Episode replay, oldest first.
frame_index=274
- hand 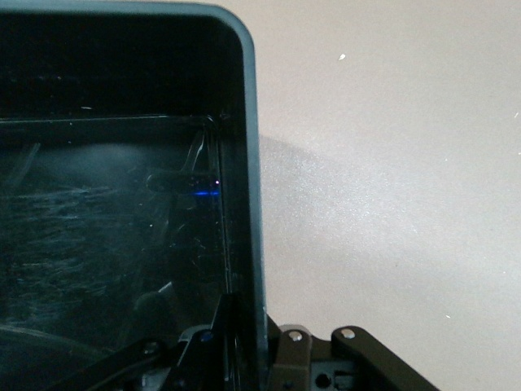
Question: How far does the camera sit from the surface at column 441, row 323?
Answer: 22.4 cm

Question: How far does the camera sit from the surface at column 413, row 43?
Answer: 21.2 cm

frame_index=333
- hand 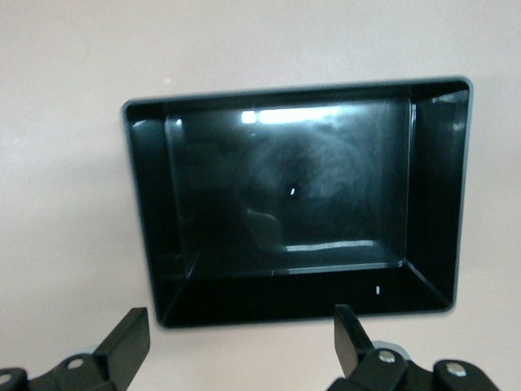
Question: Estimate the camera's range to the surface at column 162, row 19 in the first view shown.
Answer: 8.7 cm

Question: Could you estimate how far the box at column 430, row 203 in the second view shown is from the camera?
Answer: 35.3 cm

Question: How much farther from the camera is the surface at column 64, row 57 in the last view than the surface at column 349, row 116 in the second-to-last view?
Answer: 15.7 cm

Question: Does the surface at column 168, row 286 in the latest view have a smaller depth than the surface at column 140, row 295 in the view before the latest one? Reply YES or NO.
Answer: NO

